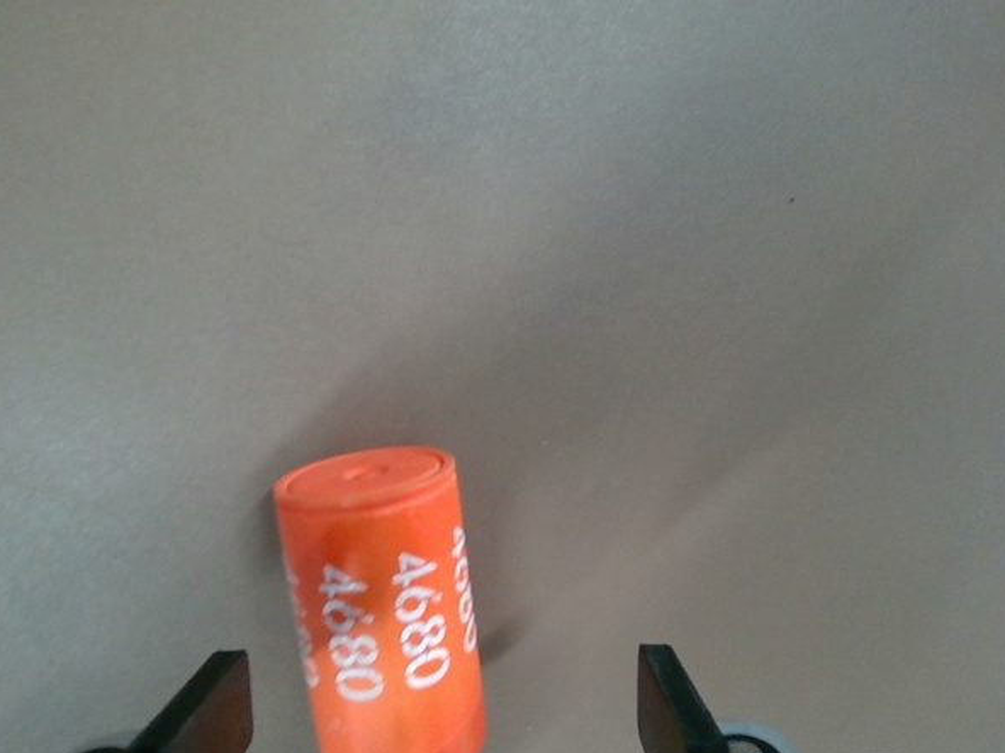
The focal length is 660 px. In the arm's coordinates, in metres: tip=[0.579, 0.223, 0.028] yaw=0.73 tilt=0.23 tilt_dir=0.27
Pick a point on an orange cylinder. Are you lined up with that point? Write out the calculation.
Orange cylinder: at (387, 619)
Where the gripper would land: (447, 662)
Gap right in the image ≈ -0.014 m
Gap up in the image ≈ 0.015 m
Image right, in the arm's axes = (cos(yaw), sin(yaw)) = (cos(0.73), sin(0.73)) = (0.745, 0.667)
Image up, in the arm's axes = (-sin(yaw), cos(yaw)) = (-0.667, 0.745)
Move = gap right × image right + gap up × image up = -0.014 × (0.745, 0.667) + 0.015 × (-0.667, 0.745) = (-0.020, 0.002) m
Goal = tip + move = (0.579, 0.223) + (-0.020, 0.002) = (0.559, 0.225) m
Length of the move = √((-0.020)² + 0.002²) = 0.02010 m
Lined up (within 0.02 m)? 0.02010 ≥ 0.02, so no
